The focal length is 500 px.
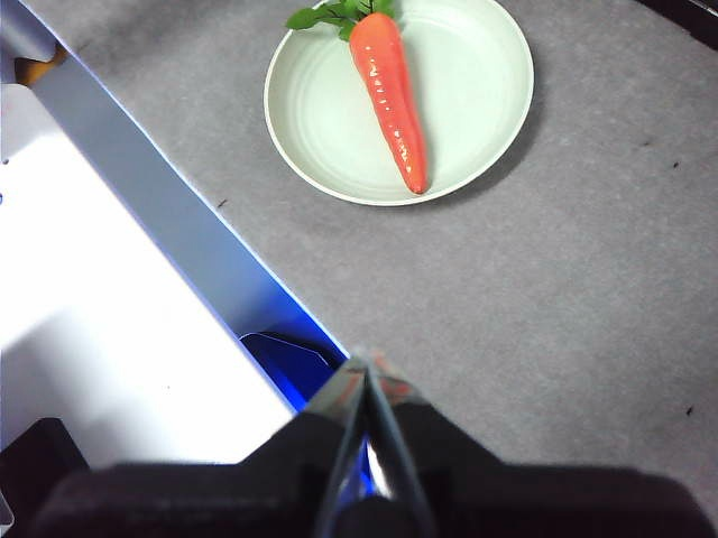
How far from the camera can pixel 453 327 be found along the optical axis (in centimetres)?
34.1

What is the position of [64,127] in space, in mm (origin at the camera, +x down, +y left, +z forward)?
(-121, 262, 439)

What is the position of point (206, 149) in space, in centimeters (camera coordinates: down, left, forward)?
(-9.5, 13.0, 41.0)

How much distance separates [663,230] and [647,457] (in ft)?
0.479

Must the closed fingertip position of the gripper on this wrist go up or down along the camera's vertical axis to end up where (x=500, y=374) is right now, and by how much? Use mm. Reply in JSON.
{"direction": "down", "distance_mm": 44}

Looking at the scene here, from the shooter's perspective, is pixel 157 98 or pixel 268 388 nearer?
pixel 268 388

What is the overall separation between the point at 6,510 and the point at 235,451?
0.513 feet

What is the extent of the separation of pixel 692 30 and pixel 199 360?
433mm

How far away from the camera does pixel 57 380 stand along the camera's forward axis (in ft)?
1.199

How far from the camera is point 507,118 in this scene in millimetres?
362

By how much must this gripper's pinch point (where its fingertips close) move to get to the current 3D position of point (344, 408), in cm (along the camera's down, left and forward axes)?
(0.2, 0.4, -3.6)

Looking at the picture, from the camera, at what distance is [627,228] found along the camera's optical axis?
1.122 ft

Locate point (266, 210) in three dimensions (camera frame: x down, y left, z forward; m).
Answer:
(-0.044, 0.078, 0.387)

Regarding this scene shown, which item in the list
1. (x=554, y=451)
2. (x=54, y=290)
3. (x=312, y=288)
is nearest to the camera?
(x=554, y=451)

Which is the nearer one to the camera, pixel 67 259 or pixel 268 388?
pixel 268 388

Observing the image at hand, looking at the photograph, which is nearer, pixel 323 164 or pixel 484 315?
pixel 484 315

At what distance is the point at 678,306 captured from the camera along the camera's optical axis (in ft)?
1.060

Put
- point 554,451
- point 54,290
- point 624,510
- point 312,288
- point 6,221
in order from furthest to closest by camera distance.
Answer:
point 6,221 > point 54,290 > point 312,288 > point 554,451 > point 624,510

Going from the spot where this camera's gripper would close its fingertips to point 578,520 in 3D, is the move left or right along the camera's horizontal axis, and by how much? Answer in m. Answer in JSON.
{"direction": "right", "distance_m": 0.022}

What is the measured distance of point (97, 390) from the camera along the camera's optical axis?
35.9 cm

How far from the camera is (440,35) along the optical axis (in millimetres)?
407

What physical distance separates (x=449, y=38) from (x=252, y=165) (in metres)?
0.186

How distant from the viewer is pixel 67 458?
1.133 feet

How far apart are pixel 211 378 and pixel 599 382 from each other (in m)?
0.255

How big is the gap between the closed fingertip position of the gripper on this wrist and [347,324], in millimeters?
219

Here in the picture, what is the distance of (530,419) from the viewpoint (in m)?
0.317

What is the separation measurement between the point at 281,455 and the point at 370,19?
375mm
